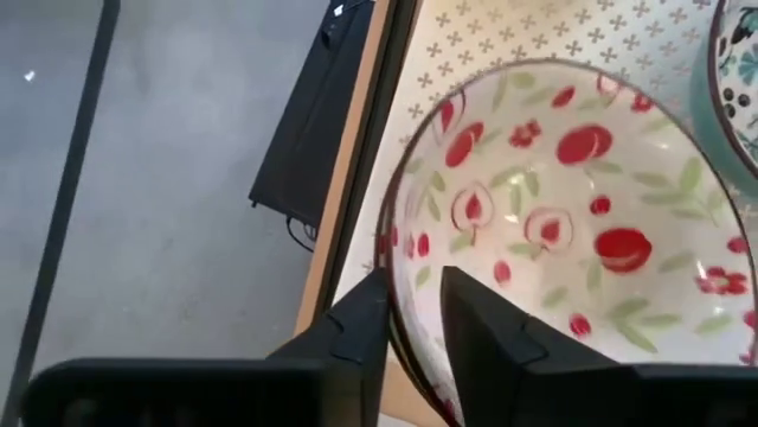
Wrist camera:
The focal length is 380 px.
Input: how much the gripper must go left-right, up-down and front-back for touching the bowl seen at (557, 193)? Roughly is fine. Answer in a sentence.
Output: Seen from the gripper's frame, the fingertips reach the bowl seen at (557, 193) by moving 5 cm to the right, 2 cm up and 4 cm forward.
